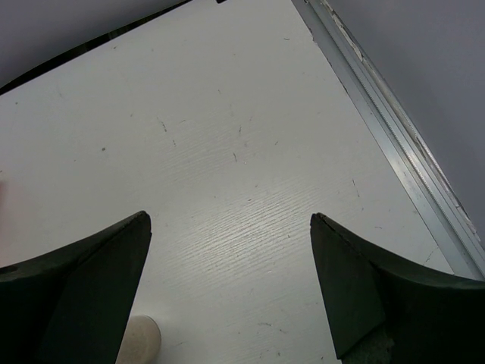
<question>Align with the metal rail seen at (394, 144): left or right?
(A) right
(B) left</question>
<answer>A</answer>
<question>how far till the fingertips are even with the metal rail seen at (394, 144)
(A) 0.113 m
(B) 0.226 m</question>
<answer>B</answer>
